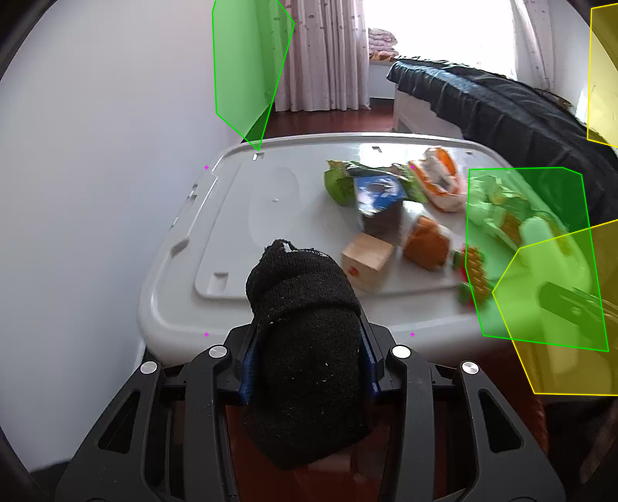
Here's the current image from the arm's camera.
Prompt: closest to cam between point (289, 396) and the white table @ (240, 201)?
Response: Point (289, 396).

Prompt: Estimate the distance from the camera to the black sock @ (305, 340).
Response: Roughly 8 cm from the viewpoint.

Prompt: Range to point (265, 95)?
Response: Roughly 166 cm.

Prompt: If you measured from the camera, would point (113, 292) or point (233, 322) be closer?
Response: It's point (233, 322).

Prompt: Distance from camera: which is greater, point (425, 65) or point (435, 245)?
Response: The more distant is point (425, 65).

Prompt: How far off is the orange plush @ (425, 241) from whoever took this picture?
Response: 21 cm.

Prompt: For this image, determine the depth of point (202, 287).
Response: 23 cm or so.

